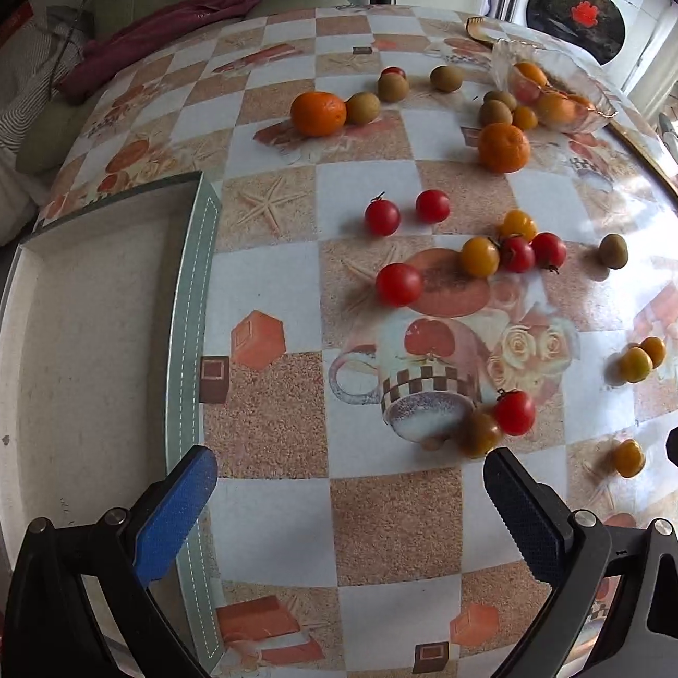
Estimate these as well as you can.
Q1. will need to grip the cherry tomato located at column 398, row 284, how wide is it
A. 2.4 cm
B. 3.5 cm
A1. A. 2.4 cm

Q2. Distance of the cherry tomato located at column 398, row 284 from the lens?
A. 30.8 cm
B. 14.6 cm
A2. B. 14.6 cm

